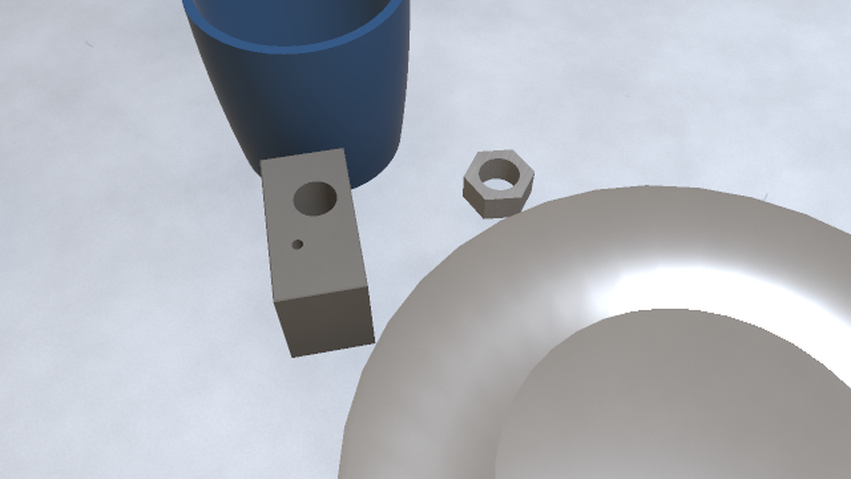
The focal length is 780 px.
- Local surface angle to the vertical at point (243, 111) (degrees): 3
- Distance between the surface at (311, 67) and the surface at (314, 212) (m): 0.06
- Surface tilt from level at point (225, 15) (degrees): 87
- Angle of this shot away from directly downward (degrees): 35
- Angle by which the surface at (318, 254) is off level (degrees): 0
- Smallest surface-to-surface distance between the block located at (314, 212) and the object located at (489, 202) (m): 0.05
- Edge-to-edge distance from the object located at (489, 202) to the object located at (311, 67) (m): 0.03
